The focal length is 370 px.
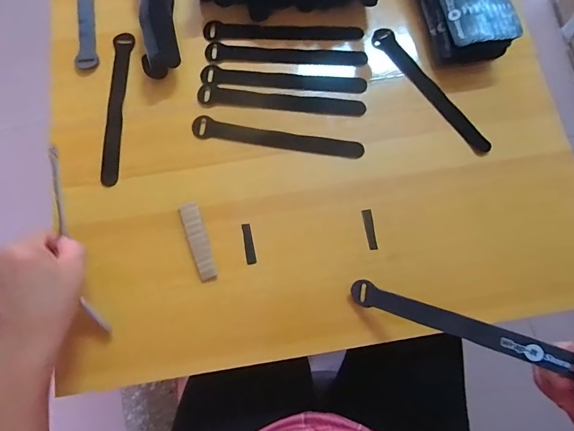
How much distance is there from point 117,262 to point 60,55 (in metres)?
0.262

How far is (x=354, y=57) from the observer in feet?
1.496

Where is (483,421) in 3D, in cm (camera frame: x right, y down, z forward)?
(32.9, 34.5, 63.6)

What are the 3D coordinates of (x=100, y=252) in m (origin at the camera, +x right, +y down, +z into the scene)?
(-0.204, 0.041, 0.396)

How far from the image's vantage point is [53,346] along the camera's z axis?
294mm

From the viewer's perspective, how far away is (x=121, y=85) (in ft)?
1.426

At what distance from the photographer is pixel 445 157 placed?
1.433 feet

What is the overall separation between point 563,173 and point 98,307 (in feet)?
1.728

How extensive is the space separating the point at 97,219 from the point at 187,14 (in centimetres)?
27.1

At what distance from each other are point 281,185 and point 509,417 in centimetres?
55.7

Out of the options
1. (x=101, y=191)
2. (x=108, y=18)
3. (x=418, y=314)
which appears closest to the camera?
(x=418, y=314)

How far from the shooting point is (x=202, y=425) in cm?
49.0

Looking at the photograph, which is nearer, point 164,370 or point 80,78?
point 164,370

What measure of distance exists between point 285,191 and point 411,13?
29.9 cm

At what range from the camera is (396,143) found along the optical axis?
43.9 centimetres

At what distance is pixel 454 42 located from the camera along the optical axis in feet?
1.420

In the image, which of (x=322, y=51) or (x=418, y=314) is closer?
(x=418, y=314)

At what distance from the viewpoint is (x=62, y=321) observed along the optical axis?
30.5 cm

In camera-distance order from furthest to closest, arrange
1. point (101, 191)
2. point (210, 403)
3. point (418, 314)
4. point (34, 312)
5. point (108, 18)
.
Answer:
point (210, 403) → point (108, 18) → point (101, 191) → point (418, 314) → point (34, 312)

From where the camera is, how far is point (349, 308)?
15.21 inches

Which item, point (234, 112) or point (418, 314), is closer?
point (418, 314)

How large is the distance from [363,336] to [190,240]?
0.672 ft

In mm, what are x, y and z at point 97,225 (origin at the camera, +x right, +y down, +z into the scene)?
(-210, 11, 400)
